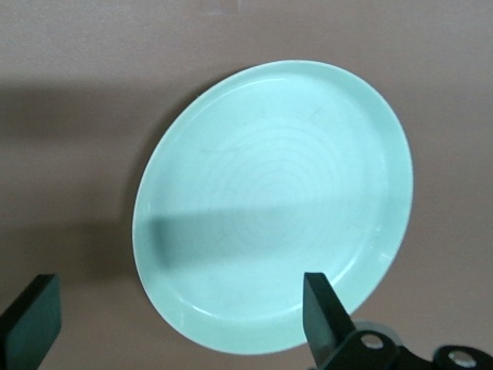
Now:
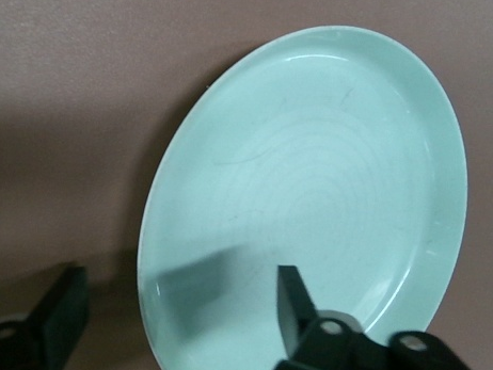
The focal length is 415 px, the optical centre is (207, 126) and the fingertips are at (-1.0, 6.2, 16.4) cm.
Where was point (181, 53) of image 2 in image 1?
[186, 68]
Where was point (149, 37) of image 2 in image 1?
[164, 55]
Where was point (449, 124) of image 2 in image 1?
[402, 148]
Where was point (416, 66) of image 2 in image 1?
[377, 99]
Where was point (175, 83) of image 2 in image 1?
[179, 89]
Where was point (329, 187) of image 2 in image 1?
[293, 180]
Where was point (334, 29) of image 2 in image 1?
[308, 63]
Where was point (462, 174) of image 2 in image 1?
[408, 192]
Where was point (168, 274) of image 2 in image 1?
[157, 221]
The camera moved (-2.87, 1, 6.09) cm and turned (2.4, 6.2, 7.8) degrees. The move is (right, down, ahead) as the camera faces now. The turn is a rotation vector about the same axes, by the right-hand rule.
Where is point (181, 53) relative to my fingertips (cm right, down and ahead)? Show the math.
In image 1: (186, 68)
Lens distortion: small
Without the rotation = (186, 68) rotated by (-2.4, -6.2, -7.8) degrees = (134, 91)
Shift in x = 134 - 181 = -47 px
Pixels from centre = 134 - 207 = -73 px
Depth = (focal length * move right - pixels from centre * move ahead) / shift = (415 * (-2.87) - (-73) * 6.09) / (-47) = (-1191.05 - (-444.57)) / (-47) = -746.48 / (-47) = 15.9 cm
Right of the camera = (x - centre x) * depth / focal length = (181 - 207) * 15.9 / 415 = -1.0 cm
Down from the camera = (y - centre y) * depth / focal length = (53 - 126) * 15.9 / 415 = -2.8 cm
From the fingertips = (right, down, depth) - fingertips = (-1.0, -2.8, 15.9) - (-1.0, 6.2, 16.4) = (0.0, -9.0, -0.5) cm
Between the fingers? no
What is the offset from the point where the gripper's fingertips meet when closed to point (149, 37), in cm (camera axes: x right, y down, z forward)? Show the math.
In image 1: (164, 55)
Lens distortion: small
Without the rotation = (164, 55) rotated by (-2.4, -6.2, -7.8) degrees = (110, 81)
Shift in y = 81 - 37 = 44 px
Pixels from centre = 81 - 126 = -45 px
Depth = (focal length * move down - pixels from centre * move ahead) / shift = (415 * 1 - (-45) * 6.09) / 44 = (415 - (-274.05)) / 44 = 689.05 / 44 = 15.7 cm
Right of the camera = (x - centre x) * depth / focal length = (149 - 207) * 15.7 / 415 = -2.2 cm
Down from the camera = (y - centre y) * depth / focal length = (37 - 126) * 15.7 / 415 = -3.4 cm
From the fingertips = (right, down, depth) - fingertips = (-2.2, -3.4, 15.7) - (-1.0, 6.2, 16.4) = (-1.2, -9.6, -0.7) cm
Between the fingers? no
